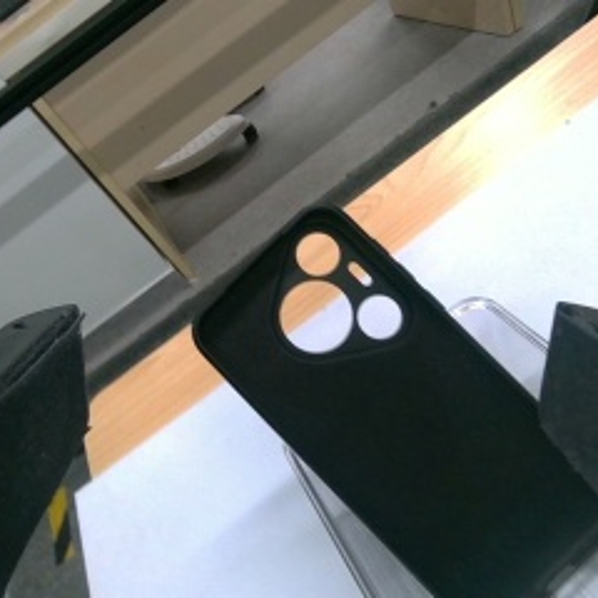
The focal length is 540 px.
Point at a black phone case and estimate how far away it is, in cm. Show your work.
Position in the image: (402, 414)
Endpoints: (334, 492), (481, 349)
Size in pixels = √((481 − 334)² + (492 − 349)²) = 205 px
Physical size ≈ 7.8 cm
Depth = focal length × physical size ÷ size in pixels = 540 × 7.8 ÷ 205 = 20.5 cm
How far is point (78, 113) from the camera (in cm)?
121.5
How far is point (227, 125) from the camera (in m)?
1.809
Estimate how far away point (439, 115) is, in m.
1.456
